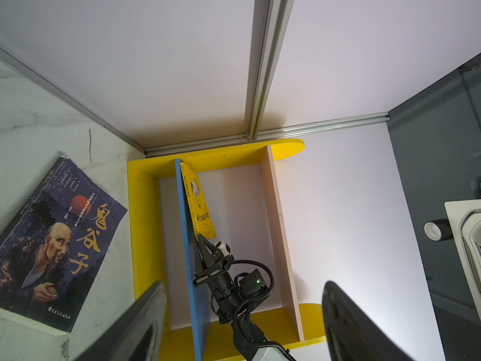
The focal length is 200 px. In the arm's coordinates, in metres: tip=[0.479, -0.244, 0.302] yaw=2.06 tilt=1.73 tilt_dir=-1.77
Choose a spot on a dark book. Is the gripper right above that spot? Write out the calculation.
Dark book: pixel (34, 276)
Going straight down, the gripper lands: left of the image
Offset right in the image: about -0.066 m, after correcting for the viewing angle (in raw pixels, the point is right of the landing spot)
Offset up in the image: about 0.181 m
Image right, in the arm's axes = (cos(yaw), sin(yaw)) = (cos(2.06), sin(2.06)) = (-0.470, 0.883)
Image up, in the arm's axes = (-sin(yaw), cos(yaw)) = (-0.883, -0.470)
Move = offset right * image right + offset up * image up = -0.066 * (-0.470, 0.883) + 0.181 * (-0.883, -0.470) = (-0.129, -0.143) m
Target = tip + move = (0.479, -0.244) + (-0.129, -0.143) = (0.350, -0.387) m
Distance to move = sqrt((-0.129)^2 + (-0.143)^2) = 0.193 m
Lined up (within 0.02 m)? 0.193 >= 0.02, so no
